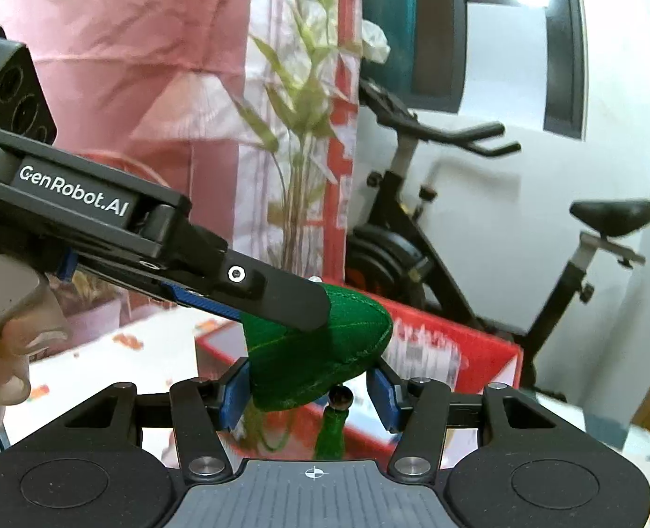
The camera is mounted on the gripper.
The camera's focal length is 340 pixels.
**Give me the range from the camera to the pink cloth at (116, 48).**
14.9 inches

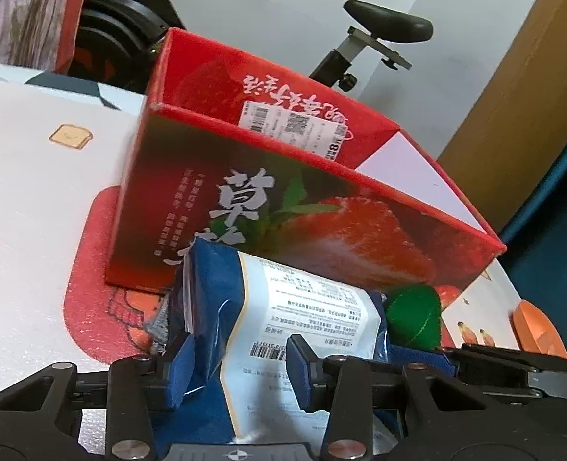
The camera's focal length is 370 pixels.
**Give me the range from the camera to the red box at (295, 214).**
8.3 inches

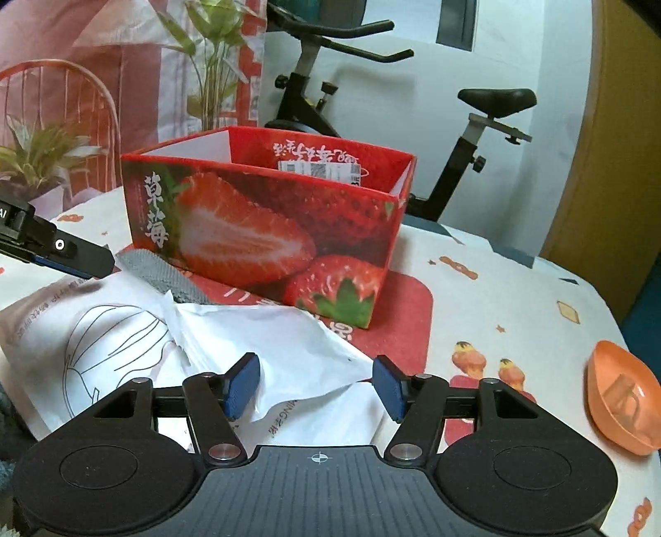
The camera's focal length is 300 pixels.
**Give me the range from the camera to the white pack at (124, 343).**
6.8 inches

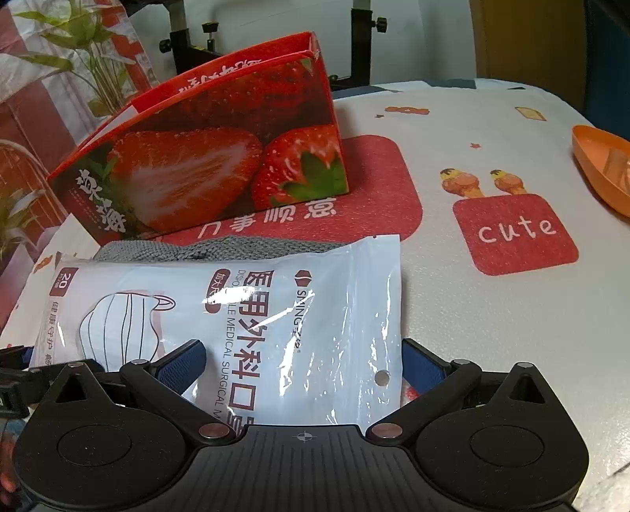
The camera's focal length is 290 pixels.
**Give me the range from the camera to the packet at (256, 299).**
6.1 inches

